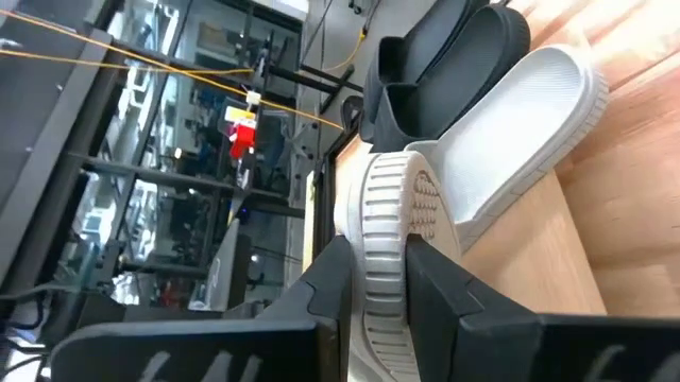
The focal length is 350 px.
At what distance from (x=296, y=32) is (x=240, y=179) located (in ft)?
11.490

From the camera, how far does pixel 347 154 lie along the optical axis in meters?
0.719

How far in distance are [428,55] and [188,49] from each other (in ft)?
14.694

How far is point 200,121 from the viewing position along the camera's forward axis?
3.884 m

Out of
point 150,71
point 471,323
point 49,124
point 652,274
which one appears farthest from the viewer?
point 150,71

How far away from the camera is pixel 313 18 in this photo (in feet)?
15.792

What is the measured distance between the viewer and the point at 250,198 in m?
2.519

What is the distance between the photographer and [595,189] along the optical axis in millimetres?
263

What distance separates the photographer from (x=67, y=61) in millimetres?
3375

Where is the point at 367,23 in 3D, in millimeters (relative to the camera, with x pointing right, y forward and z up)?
(193, 3187, 1561)

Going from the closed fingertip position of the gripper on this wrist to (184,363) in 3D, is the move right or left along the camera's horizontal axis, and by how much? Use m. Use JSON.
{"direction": "left", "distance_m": 0.028}

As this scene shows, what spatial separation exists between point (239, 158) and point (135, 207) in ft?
5.215

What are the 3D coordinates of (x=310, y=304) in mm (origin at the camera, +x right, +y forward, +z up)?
(-7, 64, -21)

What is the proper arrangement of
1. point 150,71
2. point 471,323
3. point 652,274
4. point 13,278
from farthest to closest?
point 150,71 > point 13,278 > point 652,274 > point 471,323

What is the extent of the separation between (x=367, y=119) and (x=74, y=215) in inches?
144.31

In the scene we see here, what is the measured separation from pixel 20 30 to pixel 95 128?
114.2cm

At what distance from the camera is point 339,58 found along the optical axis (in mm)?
3640

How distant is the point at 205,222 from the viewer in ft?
12.053

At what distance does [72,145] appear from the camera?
10.481 feet

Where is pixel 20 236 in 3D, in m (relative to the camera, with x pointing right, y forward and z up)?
(-2.596, 2.722, -0.353)

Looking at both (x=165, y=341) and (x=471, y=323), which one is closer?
(x=165, y=341)

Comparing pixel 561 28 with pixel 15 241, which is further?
pixel 15 241

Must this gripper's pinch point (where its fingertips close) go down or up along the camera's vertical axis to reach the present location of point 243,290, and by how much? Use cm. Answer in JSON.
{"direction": "down", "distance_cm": 26.1}

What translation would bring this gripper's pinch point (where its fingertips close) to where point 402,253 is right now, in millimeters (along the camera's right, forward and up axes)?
(5, -12, 1)

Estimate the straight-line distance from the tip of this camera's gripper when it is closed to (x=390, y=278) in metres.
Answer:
0.014

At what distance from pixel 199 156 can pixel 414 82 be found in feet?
12.522
